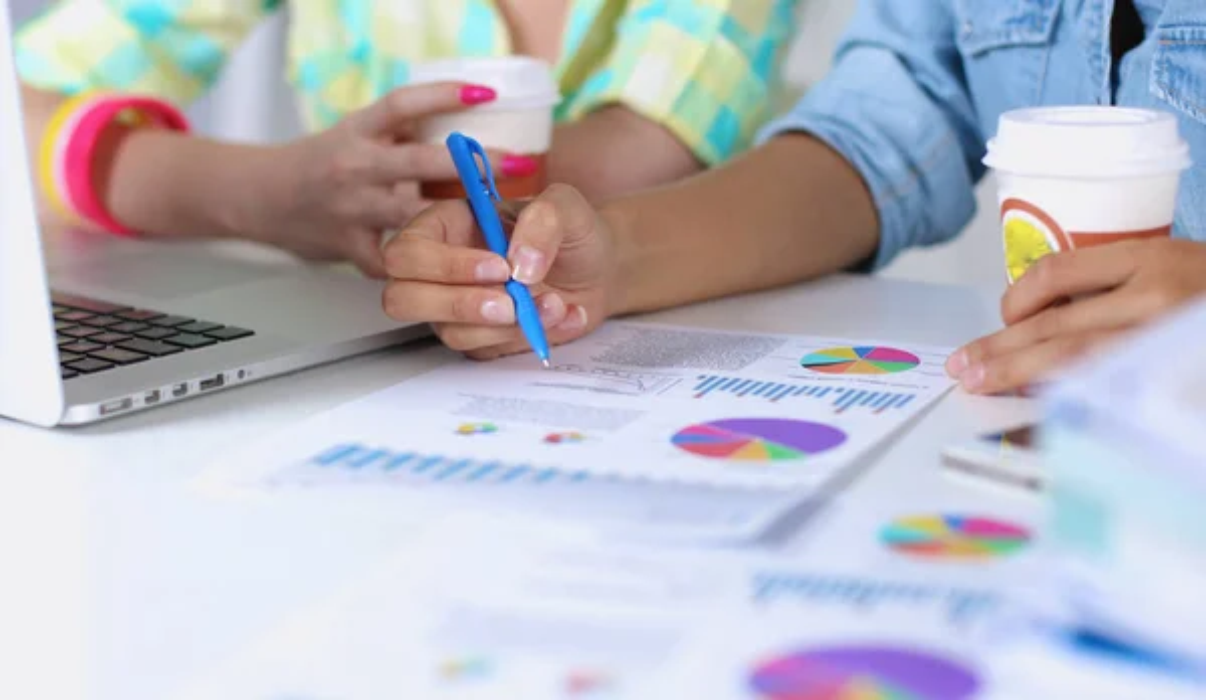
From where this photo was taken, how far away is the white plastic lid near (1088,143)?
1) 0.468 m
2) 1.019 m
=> 2)
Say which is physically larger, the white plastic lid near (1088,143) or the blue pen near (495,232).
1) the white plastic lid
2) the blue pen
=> 2)
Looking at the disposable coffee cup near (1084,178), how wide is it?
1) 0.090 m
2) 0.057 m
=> 1)
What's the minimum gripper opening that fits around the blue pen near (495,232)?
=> 0.010 m
